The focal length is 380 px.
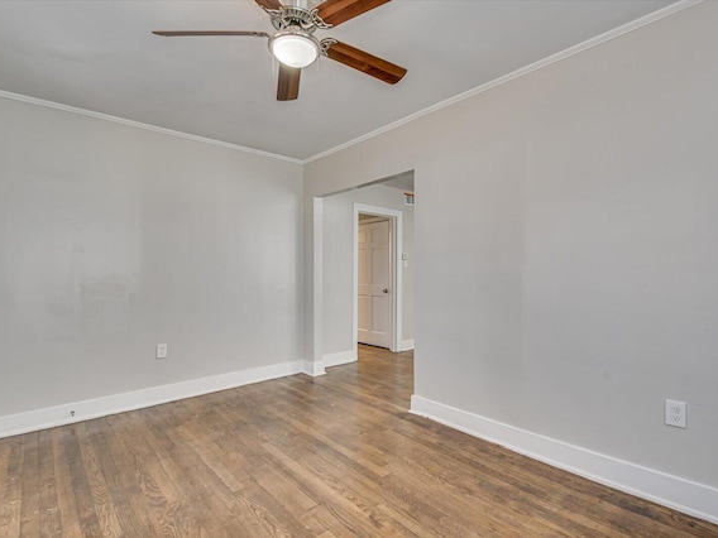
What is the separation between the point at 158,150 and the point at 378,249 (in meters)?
3.22

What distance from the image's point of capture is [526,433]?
239cm

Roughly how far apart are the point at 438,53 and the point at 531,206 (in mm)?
1104

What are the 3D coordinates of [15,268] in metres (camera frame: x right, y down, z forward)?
(-2.54, 0.00, 2.85)

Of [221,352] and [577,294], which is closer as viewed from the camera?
[577,294]

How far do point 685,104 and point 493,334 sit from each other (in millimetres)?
1626

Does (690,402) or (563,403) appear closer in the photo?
(690,402)

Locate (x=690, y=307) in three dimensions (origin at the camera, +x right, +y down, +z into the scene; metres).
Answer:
(1.62, 0.19, 1.80)

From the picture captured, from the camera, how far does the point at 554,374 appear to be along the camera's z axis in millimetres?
2274

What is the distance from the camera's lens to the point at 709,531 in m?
1.65

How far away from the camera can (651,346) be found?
192 centimetres

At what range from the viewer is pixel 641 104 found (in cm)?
195

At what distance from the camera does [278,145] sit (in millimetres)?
3932

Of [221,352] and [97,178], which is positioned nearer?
[97,178]

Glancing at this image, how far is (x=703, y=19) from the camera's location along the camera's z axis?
1.76 meters

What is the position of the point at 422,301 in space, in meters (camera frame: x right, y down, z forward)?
(0.53, 0.26, 3.08)

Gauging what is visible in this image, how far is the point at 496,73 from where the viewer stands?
247cm

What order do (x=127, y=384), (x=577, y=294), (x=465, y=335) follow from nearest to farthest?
(x=577, y=294) < (x=465, y=335) < (x=127, y=384)

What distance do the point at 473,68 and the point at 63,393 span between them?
387 cm

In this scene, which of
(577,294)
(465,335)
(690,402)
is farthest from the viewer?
(465,335)

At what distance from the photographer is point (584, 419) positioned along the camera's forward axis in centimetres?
214

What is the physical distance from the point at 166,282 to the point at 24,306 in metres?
0.98

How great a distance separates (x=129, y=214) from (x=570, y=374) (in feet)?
11.9
